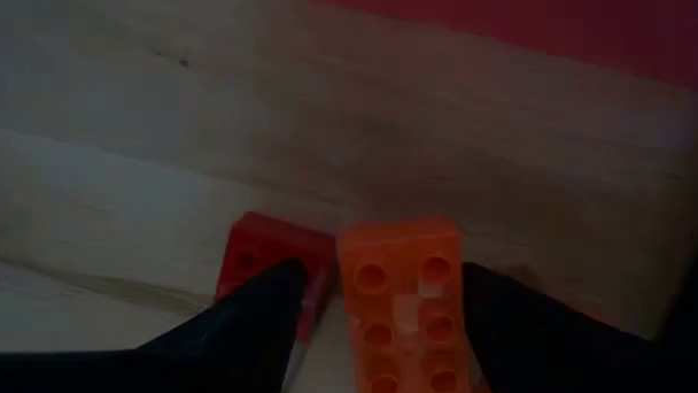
- the orange brick at <408, 310> lateral position vs fingertips: Right by 5 mm.
- the orange brick at <408, 310> camera distance: 96 mm.
